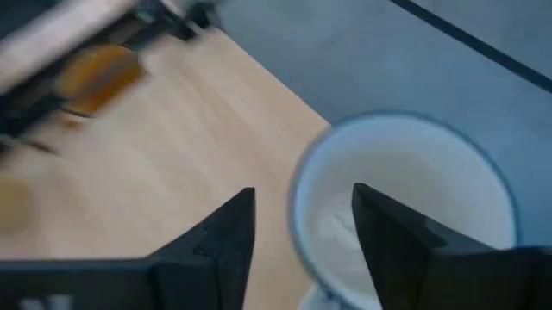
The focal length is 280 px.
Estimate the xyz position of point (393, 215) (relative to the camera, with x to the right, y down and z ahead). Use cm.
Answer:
(3.4, 1.7, 8.0)

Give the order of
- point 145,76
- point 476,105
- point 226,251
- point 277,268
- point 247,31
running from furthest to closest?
point 247,31 → point 476,105 → point 145,76 → point 277,268 → point 226,251

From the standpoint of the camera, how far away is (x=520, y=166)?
1121 millimetres

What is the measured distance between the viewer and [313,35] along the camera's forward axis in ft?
4.53

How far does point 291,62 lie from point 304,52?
0.08 meters

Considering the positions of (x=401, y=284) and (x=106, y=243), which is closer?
(x=401, y=284)

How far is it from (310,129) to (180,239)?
0.620 feet

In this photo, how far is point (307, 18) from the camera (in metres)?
1.42

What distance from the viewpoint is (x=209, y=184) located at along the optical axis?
9.25 inches

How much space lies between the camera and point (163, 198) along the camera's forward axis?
0.23 m

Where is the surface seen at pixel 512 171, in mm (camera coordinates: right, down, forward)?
(956, 65, 1114)

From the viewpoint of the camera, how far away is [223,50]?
0.29 meters

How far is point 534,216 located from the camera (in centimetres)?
102.9

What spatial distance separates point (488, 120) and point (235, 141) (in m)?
1.36

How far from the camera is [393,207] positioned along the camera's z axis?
0.290ft

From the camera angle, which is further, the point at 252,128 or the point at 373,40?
the point at 373,40

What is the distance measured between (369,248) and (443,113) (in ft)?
4.43
